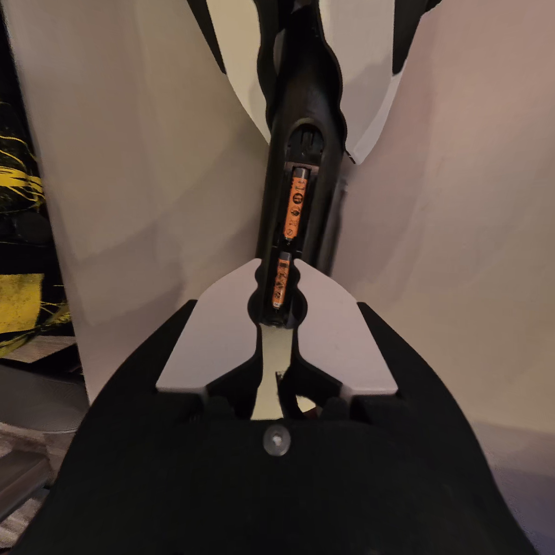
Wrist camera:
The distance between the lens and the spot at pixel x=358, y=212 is 6.7 inches.
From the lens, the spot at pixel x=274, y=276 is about 6.3 inches away.
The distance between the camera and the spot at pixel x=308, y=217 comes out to 5.5 inches.
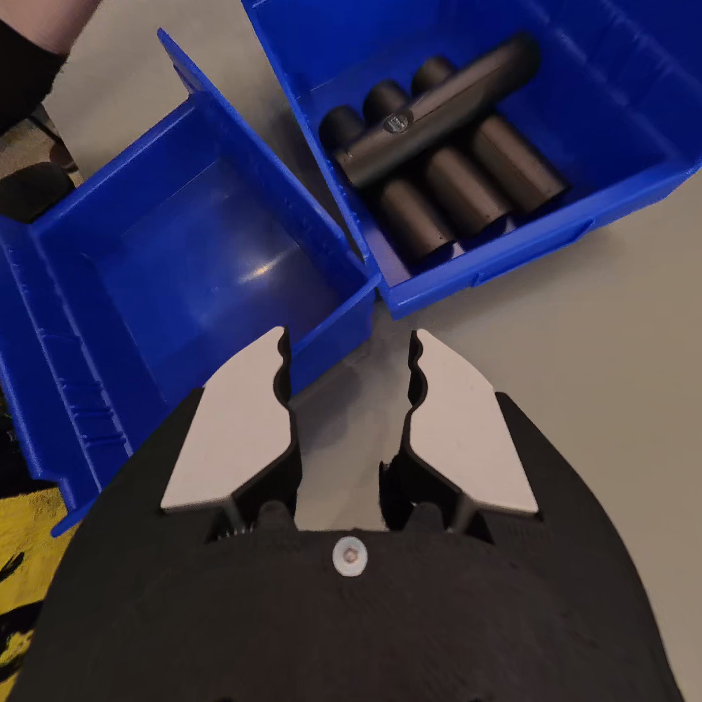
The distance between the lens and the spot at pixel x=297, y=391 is 9.1 inches.
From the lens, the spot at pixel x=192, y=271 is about 11.6 inches away.
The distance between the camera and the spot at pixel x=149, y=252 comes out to 12.2 inches.
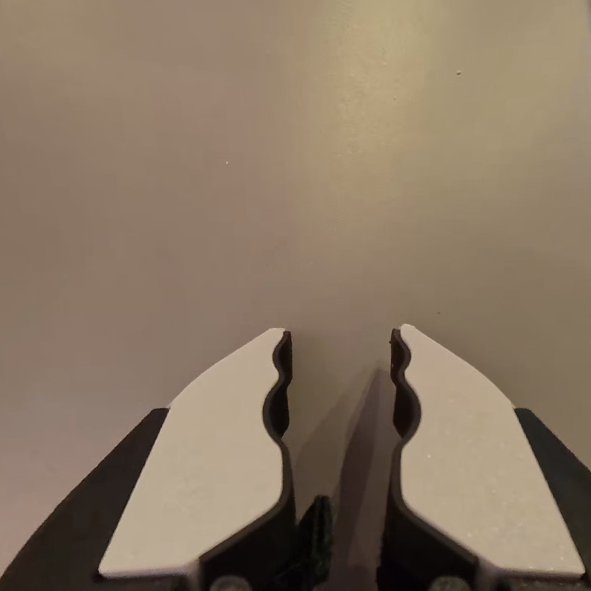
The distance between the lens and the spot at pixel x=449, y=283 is 6.3 inches.
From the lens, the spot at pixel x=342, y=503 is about 5.1 inches away.
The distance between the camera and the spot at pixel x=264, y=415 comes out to 3.5 inches.
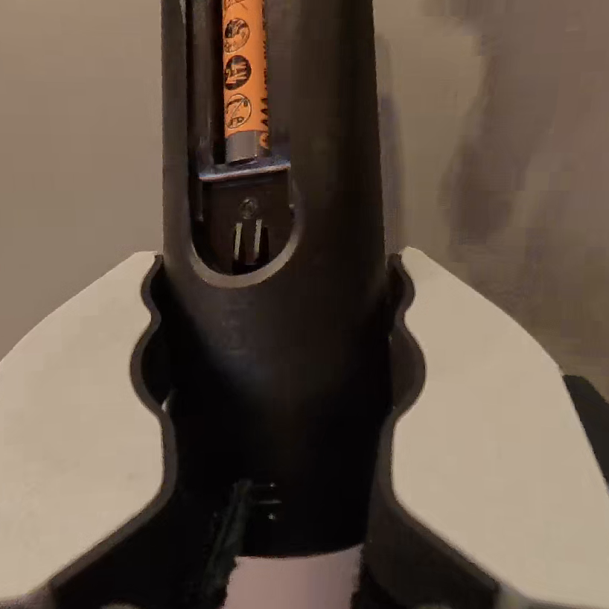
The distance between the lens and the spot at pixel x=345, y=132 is 4.3 inches.
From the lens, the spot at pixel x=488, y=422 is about 3.3 inches away.
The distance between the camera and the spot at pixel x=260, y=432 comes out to 4.0 inches.
